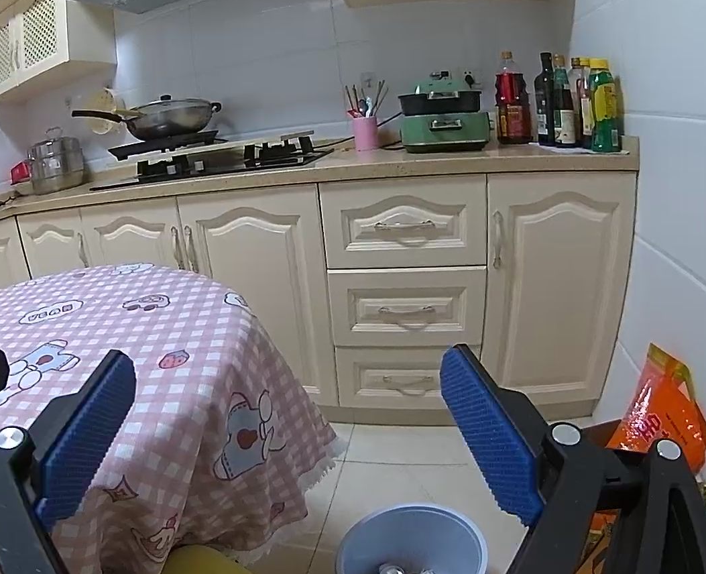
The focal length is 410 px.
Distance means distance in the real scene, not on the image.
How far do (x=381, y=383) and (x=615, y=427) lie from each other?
2.202 feet

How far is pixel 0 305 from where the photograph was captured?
18.33 inches

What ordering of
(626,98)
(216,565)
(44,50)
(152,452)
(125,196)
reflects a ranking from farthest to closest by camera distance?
(44,50), (125,196), (626,98), (216,565), (152,452)

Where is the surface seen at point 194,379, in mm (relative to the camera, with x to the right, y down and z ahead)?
(-126, 78, 313)

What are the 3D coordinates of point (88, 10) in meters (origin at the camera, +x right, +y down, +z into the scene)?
(-1.080, -1.153, 1.183)

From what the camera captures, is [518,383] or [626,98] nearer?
[626,98]

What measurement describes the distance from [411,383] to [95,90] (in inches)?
71.58

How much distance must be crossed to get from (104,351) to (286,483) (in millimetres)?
239

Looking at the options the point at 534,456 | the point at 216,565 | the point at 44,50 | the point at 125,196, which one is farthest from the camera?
the point at 44,50

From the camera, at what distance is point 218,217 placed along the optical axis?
40.72 inches

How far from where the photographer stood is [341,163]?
3.229 feet

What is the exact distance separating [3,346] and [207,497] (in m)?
0.30

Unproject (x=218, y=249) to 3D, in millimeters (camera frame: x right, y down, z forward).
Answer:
(-360, -100, 1071)

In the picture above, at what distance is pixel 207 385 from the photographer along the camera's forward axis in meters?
0.31

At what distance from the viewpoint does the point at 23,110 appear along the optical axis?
1.55 metres

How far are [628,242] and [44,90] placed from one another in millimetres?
2451

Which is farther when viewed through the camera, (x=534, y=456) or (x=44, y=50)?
(x=44, y=50)

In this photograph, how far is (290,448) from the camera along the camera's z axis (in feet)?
1.43

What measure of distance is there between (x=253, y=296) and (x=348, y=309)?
26.4 cm

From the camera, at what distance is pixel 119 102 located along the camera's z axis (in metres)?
1.49

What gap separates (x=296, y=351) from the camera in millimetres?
1163

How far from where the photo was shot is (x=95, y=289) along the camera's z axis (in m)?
0.52
